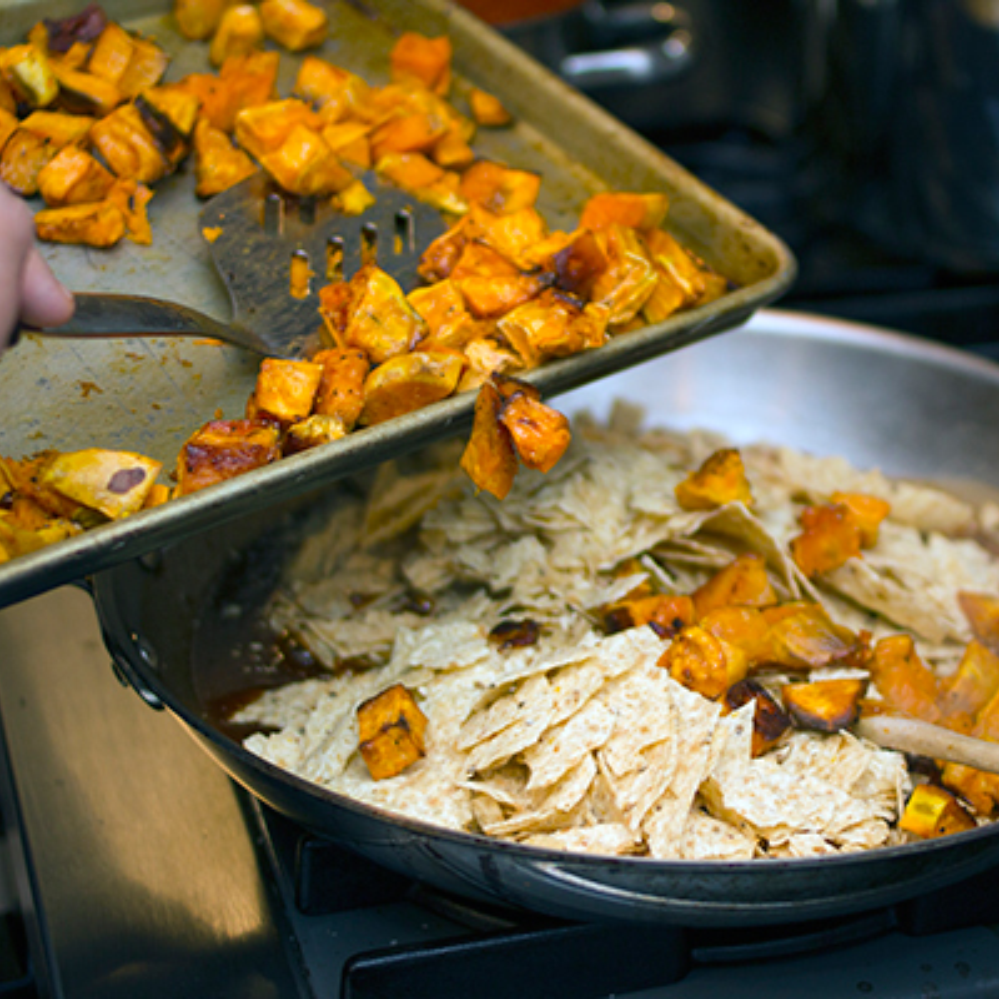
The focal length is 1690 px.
foreground pick, the metal spatula vs the roasted squash cube at (103, 480) = the roasted squash cube
sensor-to-spatula handle at (136, 318) distance = 42.3 centimetres
